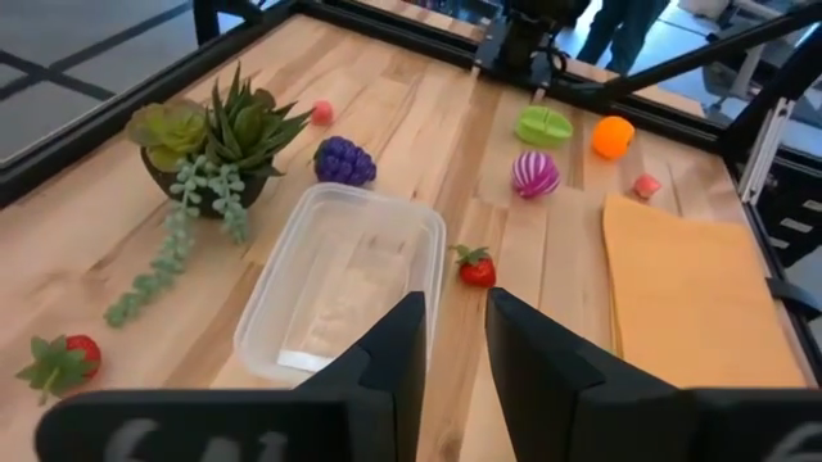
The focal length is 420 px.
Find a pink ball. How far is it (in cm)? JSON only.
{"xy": [534, 173], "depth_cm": 45.6}
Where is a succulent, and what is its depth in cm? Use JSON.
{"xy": [167, 126], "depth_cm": 32.1}
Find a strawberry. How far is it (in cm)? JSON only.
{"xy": [478, 273], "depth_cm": 36.6}
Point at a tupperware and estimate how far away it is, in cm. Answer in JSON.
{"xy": [357, 252], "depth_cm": 37.8}
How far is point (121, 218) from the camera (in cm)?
35.0
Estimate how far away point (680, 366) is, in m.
0.35
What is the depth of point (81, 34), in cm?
193.0
